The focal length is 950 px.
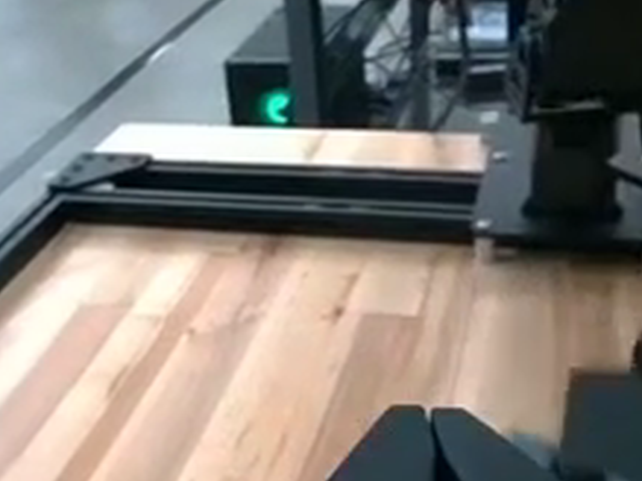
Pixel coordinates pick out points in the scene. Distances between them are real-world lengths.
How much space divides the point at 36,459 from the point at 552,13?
0.369 metres

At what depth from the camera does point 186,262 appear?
0.644 metres

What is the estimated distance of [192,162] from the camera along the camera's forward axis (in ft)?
2.463

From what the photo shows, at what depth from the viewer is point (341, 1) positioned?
6.547ft

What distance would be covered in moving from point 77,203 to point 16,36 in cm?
376.5

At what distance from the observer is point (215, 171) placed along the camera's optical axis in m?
0.729

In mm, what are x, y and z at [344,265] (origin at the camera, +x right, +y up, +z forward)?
(16, -17, 627)

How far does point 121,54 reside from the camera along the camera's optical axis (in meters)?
3.867

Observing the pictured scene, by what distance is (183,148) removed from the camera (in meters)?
0.787

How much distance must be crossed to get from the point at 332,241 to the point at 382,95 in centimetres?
206.0

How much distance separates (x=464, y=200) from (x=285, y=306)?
16.2 centimetres

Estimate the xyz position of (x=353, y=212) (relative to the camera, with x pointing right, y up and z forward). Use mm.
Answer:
(23, 19, 654)

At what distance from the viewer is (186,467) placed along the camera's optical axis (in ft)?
1.522

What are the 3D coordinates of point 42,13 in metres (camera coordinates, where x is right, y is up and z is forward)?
(-1.277, 1.041, 4.470)

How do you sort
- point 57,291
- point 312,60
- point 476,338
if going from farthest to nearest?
point 312,60 → point 57,291 → point 476,338

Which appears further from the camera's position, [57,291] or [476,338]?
[57,291]

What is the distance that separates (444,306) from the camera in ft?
1.880

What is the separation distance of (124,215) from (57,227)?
50 millimetres

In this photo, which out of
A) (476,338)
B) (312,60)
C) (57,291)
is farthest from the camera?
(312,60)

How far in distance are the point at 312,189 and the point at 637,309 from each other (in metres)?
0.255

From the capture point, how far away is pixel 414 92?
8.634 feet

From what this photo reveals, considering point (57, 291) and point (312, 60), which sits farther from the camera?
point (312, 60)
